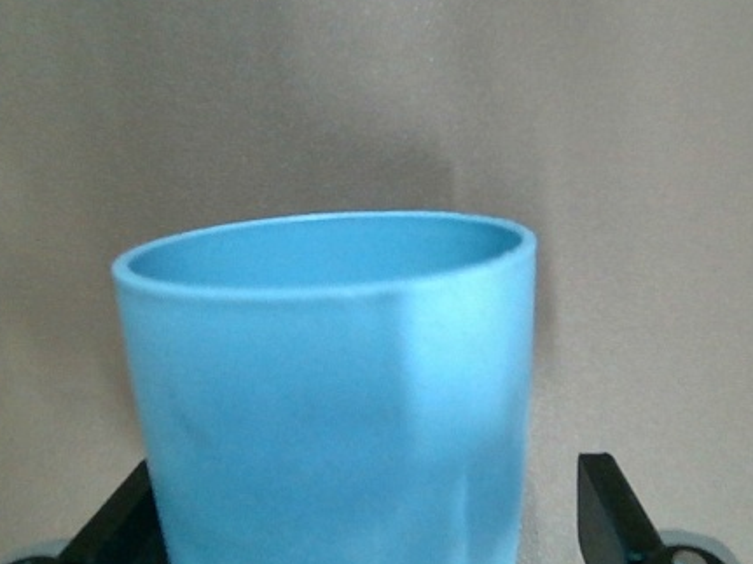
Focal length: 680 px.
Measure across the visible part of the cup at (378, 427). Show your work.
Actual size ≈ 7.3 cm
Edges: (142, 427), (525, 427)
Apparent size = 525 − 142 = 383 px
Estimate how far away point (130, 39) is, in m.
0.155
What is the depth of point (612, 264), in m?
0.173
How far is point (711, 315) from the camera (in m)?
0.178
